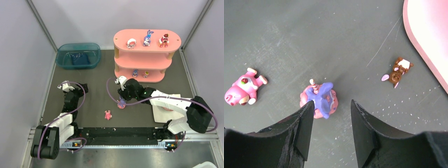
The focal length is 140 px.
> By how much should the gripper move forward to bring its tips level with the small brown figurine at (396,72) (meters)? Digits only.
0.086
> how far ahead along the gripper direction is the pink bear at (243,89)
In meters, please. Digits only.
0.052
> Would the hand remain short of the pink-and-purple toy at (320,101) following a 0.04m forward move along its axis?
No
